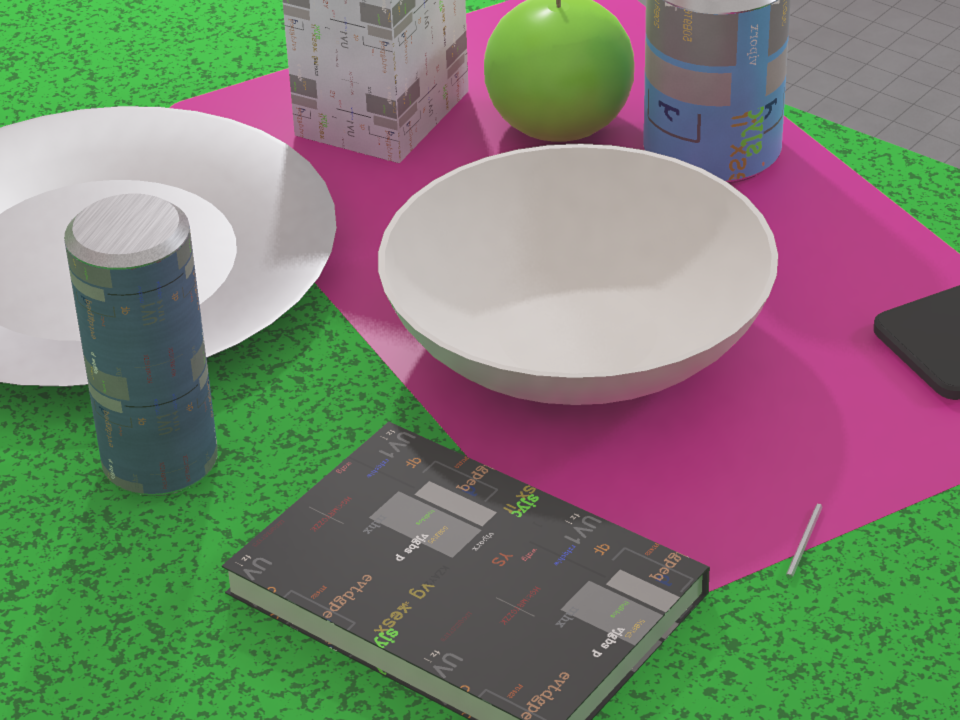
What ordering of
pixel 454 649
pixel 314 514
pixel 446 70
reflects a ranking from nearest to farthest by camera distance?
pixel 454 649
pixel 314 514
pixel 446 70

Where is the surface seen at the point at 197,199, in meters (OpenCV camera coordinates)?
(-0.149, -0.084, 1.251)

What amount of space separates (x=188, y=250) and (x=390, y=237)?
0.154m

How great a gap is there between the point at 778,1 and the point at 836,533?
0.301 metres

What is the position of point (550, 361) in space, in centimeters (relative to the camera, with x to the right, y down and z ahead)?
(3.4, 0.1, 113.4)

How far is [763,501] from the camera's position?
1057 mm

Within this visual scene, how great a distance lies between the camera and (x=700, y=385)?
1123 mm

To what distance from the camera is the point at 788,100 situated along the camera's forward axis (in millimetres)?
2669

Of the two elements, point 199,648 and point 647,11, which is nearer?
point 199,648

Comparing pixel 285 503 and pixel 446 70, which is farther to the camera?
pixel 446 70

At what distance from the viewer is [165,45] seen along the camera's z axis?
1385 mm

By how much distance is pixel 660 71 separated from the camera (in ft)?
4.022

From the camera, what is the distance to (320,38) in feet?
4.114

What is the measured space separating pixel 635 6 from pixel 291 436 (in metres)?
0.428

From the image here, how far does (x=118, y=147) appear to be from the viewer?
128.0 cm

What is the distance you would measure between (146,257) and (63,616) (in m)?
0.158

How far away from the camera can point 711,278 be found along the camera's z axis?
3.805 feet
